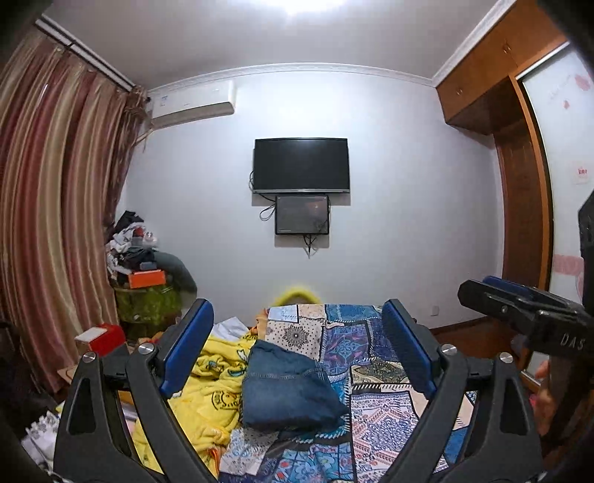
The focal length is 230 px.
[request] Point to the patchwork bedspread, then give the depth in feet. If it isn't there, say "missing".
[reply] 379,409, 1.4 feet
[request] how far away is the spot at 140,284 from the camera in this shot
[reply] 4.0 feet
